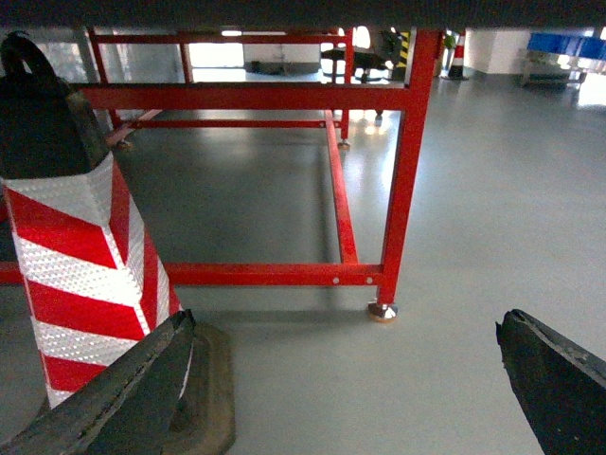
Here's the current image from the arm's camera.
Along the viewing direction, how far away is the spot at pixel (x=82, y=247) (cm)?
approximately 51.1 cm
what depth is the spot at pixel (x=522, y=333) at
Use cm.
approximately 9.1 cm
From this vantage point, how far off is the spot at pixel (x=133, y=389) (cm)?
approximately 7.1 cm
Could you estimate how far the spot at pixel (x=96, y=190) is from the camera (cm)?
approximately 49.7 cm
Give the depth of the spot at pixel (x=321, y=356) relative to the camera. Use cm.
approximately 88.8 cm
